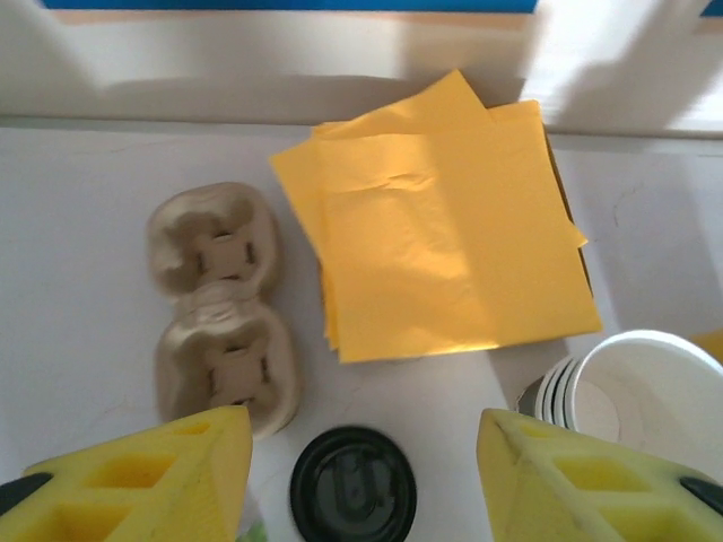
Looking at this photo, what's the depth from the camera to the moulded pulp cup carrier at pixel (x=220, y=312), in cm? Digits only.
34.5

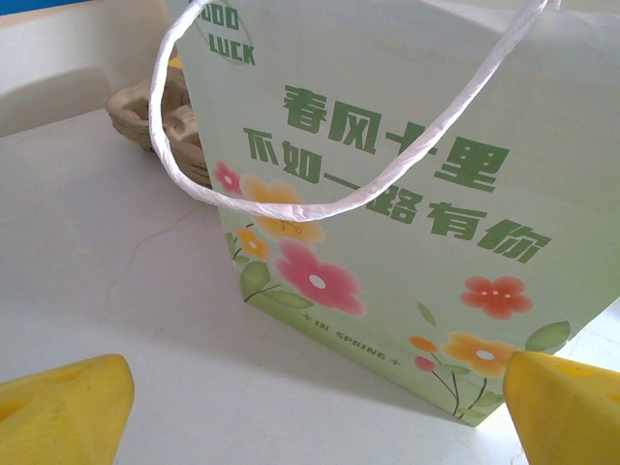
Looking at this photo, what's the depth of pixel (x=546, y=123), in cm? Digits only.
10.9

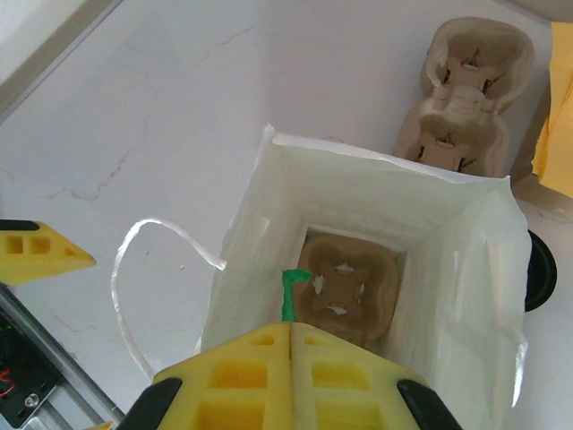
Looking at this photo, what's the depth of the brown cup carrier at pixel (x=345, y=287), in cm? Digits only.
39.8

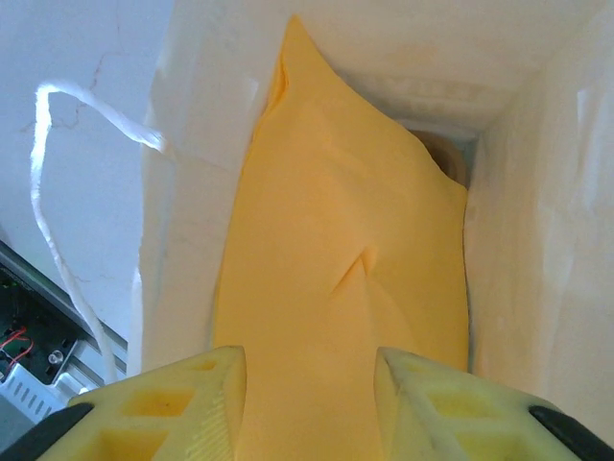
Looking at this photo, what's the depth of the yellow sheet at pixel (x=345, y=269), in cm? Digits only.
16.1

